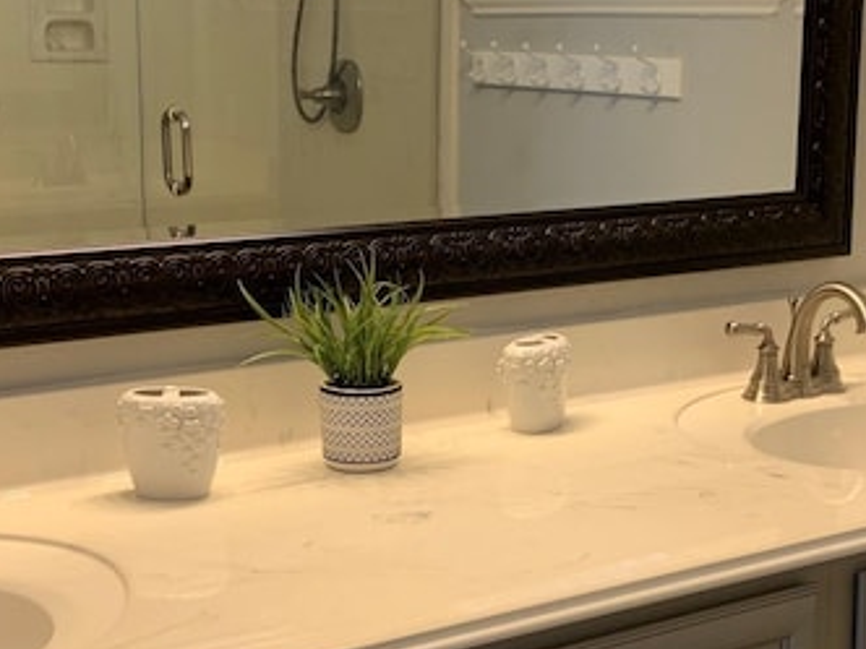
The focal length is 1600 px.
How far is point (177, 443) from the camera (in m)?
1.48
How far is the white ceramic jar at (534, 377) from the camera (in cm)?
173.0
